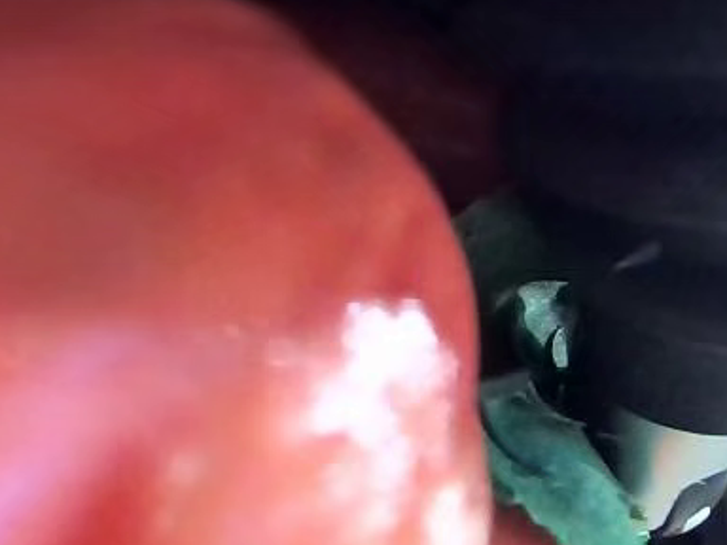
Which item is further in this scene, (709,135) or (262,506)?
(262,506)

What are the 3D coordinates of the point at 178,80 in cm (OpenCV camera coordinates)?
(-2.0, -2.1, 6.8)

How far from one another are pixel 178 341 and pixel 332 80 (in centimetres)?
3.8

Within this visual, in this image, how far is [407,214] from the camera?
0.073 metres

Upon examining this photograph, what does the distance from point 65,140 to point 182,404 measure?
0.031m

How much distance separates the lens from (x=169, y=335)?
68 mm

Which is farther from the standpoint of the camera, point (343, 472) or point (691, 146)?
point (343, 472)

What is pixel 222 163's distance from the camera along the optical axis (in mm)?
66

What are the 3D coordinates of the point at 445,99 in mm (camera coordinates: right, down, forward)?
(11, -22, 76)

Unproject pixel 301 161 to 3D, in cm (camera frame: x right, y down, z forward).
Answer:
(-0.7, -1.3, 6.9)

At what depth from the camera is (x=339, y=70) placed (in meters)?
0.077

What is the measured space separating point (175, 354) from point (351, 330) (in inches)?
0.84

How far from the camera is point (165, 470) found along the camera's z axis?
67 mm

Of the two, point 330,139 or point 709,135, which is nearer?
point 709,135

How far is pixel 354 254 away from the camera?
0.067 m

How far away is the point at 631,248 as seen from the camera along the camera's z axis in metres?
0.068

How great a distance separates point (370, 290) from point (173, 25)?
3.7cm

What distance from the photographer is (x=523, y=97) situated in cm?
6.8

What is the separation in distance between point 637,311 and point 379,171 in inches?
1.54

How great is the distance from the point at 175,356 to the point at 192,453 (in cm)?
1.2

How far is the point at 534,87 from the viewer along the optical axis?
0.064 m
